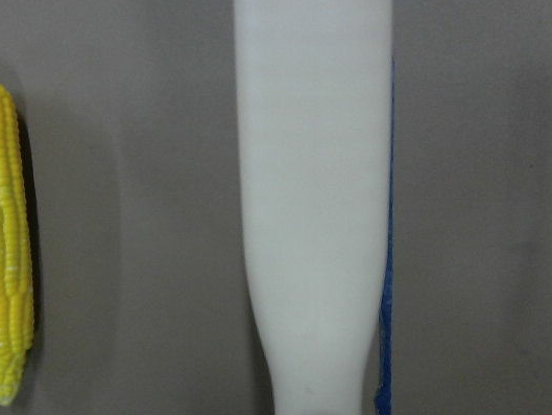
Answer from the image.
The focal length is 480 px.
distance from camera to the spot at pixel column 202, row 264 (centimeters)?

Somewhere near 27.8 centimeters.

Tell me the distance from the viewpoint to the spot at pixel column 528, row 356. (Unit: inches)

Maybe 10.3 inches.

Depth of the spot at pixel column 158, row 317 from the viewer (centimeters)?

About 28.6 centimeters from the camera.

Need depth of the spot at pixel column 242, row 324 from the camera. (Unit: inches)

It's roughly 11.0 inches from the lens.

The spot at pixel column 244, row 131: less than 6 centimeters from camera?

No

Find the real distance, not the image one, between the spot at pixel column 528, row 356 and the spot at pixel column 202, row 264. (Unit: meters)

About 0.185 meters.

